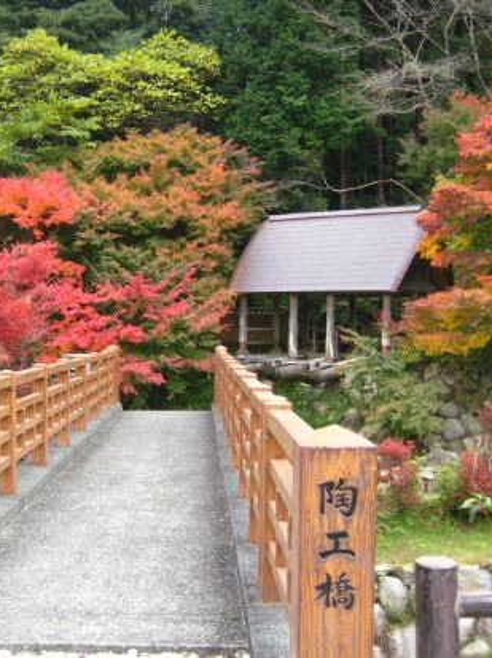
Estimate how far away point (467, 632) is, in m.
7.59
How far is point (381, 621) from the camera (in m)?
7.60
